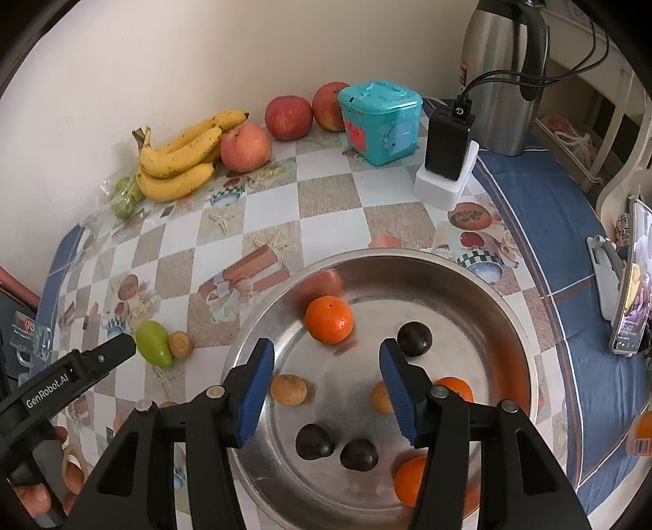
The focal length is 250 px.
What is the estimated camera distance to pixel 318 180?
0.28 meters

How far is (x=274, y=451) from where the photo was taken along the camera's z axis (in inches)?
6.30

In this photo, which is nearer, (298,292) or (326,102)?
(298,292)

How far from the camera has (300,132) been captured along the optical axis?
1.053ft

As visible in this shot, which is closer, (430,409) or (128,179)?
(430,409)

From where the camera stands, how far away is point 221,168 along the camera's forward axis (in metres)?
0.34

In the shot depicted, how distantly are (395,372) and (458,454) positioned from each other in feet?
0.15

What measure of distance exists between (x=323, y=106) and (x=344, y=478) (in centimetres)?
42.1

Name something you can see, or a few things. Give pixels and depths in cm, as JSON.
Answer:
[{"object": "steel bowl", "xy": [522, 339], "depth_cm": 13.6}]

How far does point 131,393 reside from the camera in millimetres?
205

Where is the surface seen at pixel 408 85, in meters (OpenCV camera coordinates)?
(0.150, -0.348, 0.325)

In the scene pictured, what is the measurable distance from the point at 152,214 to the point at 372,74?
43.6 centimetres

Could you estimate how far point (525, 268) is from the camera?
0.19 m

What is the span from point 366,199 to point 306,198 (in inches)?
2.65

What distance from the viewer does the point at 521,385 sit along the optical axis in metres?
0.13

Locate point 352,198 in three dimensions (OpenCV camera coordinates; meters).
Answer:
(0.030, -0.088, 0.258)

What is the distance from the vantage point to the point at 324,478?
0.15 meters

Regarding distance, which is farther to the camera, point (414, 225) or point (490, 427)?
point (414, 225)
